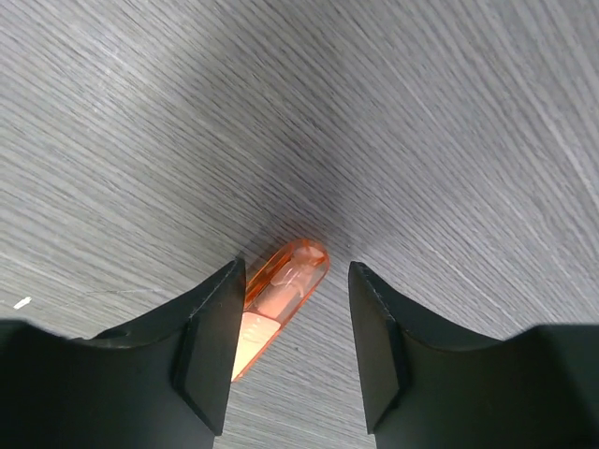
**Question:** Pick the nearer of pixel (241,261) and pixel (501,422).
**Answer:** It looks like pixel (501,422) is nearer.

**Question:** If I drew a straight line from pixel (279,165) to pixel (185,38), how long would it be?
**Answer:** Estimated: 4.9 cm.

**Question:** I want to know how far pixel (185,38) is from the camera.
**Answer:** 10.5 cm or so.

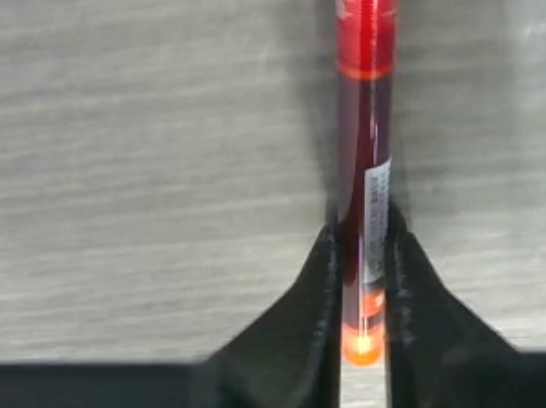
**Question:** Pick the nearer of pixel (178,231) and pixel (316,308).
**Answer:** It looks like pixel (316,308) is nearer.

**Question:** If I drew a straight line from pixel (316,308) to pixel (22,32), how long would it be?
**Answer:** Estimated: 7.1 cm.

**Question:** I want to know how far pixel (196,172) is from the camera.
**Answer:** 14.4 cm or so.

